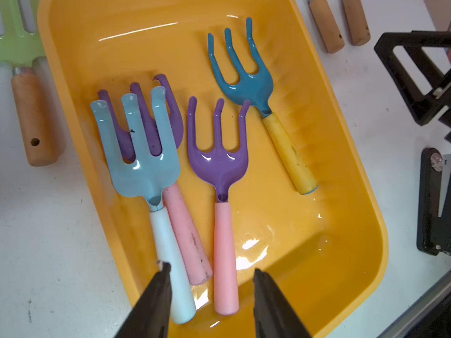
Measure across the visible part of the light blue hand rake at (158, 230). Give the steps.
Actual span ~ 20.4 cm
Edge pixels: (126, 94), (180, 323)
Span in the image = sqrt((180 - 126)**2 + (323 - 94)**2) = 235 px
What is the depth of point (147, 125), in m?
0.232
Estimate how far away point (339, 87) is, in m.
0.348
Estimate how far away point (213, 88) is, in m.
0.286
